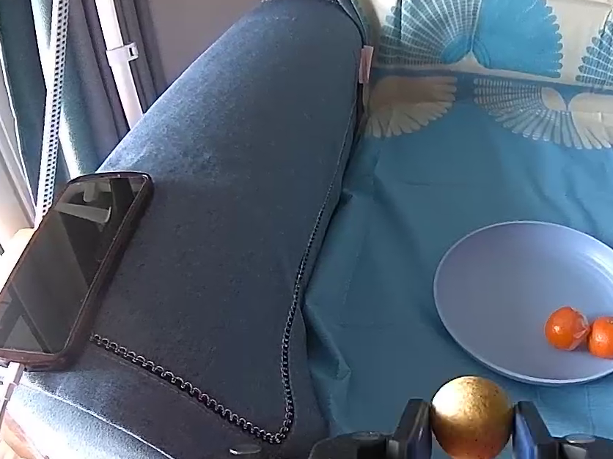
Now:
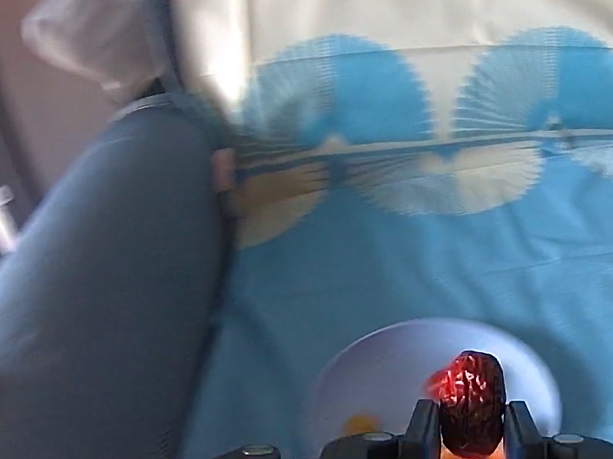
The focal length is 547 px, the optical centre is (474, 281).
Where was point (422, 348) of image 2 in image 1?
[537, 246]
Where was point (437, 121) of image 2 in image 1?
[565, 63]
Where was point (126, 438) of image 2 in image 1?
[276, 263]
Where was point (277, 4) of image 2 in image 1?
out of view
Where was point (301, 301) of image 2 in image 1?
[428, 189]
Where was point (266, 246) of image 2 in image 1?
[395, 139]
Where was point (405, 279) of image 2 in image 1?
[524, 189]
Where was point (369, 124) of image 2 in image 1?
[505, 53]
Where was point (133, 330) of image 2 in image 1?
[290, 175]
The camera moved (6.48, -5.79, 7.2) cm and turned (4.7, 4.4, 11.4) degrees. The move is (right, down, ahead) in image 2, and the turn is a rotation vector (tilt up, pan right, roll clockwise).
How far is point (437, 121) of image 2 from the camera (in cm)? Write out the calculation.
Same point in image 1: (565, 63)
Lens distortion: too large to triangulate
Depth ≈ 71.0 cm
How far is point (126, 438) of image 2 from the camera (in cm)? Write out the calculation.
Same point in image 1: (276, 263)
Lens distortion: too large to triangulate
Depth ≈ 31.6 cm
